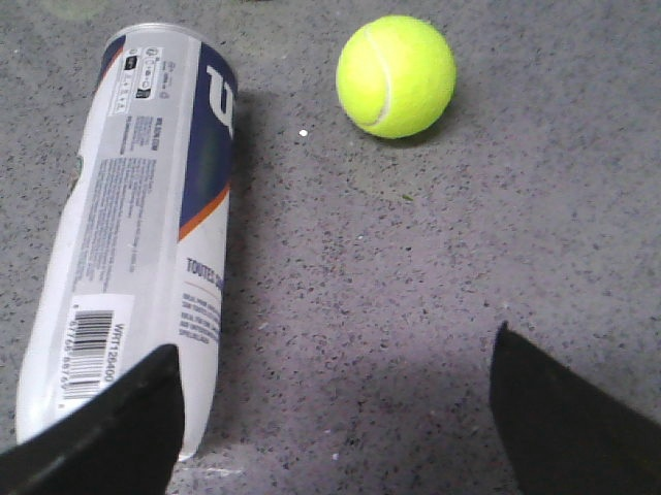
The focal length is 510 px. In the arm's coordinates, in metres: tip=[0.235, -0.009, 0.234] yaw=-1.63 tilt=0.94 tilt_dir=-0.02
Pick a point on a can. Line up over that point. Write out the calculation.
Can: pixel (134, 283)
Spot straight below the gripper: (357, 467)
Error right in the picture ≈ -0.082 m
Error up in the picture ≈ 0.057 m
Picture right, in the arm's axes = (cos(yaw), sin(yaw)) = (cos(-1.63), sin(-1.63)) = (-0.059, -0.998)
Picture up, in the arm's axes = (-sin(yaw), cos(yaw)) = (0.998, -0.059)
Move = error right × picture right + error up × picture up = -0.082 × (-0.059, -0.998) + 0.057 × (0.998, -0.059) = (0.062, 0.078) m
Target = tip + move = (0.235, -0.009) + (0.062, 0.078) = (0.297, 0.069) m
Distance to move = √(0.062² + 0.078²) = 0.100 m
Lined up to begin with (within 0.02 m)? 0.100 ≥ 0.02, so no
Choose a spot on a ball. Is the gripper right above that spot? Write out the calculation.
Ball: pixel (396, 76)
Spot straight below the gripper: (357, 467)
Error right in the picture ≈ 0.030 m
Error up in the picture ≈ 0.175 m
Picture right, in the arm's axes = (cos(yaw), sin(yaw)) = (cos(-1.63), sin(-1.63)) = (-0.059, -0.998)
Picture up, in the arm's axes = (-sin(yaw), cos(yaw)) = (0.998, -0.059)
Move = error right × picture right + error up × picture up = 0.030 × (-0.059, -0.998) + 0.175 × (0.998, -0.059) = (0.173, -0.040) m
Target = tip + move = (0.235, -0.009) + (0.173, -0.040) = (0.408, -0.049) m
Distance to move = √(0.173² + (-0.040)²) = 0.178 m
Lined up (within 0.02 m)? 0.178 ≥ 0.02, so no
